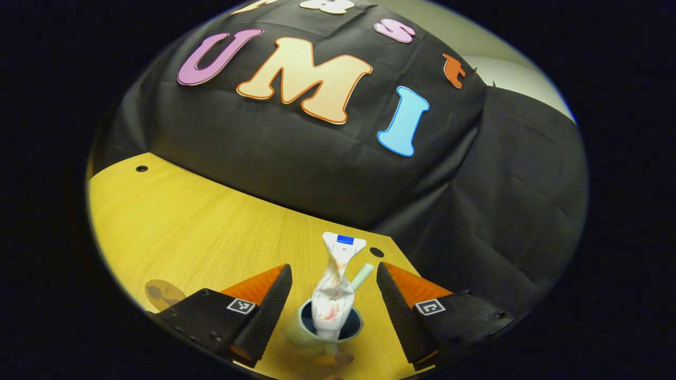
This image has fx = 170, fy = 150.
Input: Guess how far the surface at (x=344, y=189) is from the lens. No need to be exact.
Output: 24 in
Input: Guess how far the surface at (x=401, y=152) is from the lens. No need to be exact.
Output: 23 in
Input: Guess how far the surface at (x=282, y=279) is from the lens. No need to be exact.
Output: 4 in
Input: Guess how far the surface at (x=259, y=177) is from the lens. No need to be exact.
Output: 20 in
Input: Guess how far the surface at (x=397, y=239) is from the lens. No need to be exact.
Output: 31 in
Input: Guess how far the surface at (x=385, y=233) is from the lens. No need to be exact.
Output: 30 in
